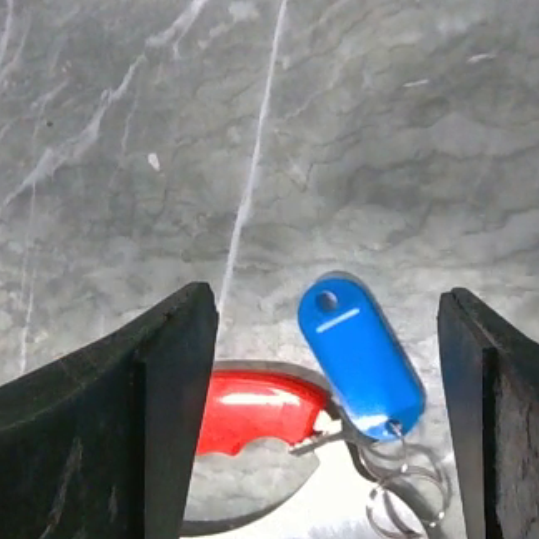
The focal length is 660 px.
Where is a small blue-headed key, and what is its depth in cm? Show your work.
Position in the image: (348, 335)
Edge pixels: (318, 279), (401, 433)
Apparent span = sqrt((401 - 318)**2 + (433 - 279)**2) = 175 px
Actual span ~ 4.9 cm
Distance = focal length * actual span / apparent span = 660 * 4.9 / 175 = 18.5 cm
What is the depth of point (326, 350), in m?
0.184
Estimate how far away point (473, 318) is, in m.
0.116
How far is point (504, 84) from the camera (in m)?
0.156
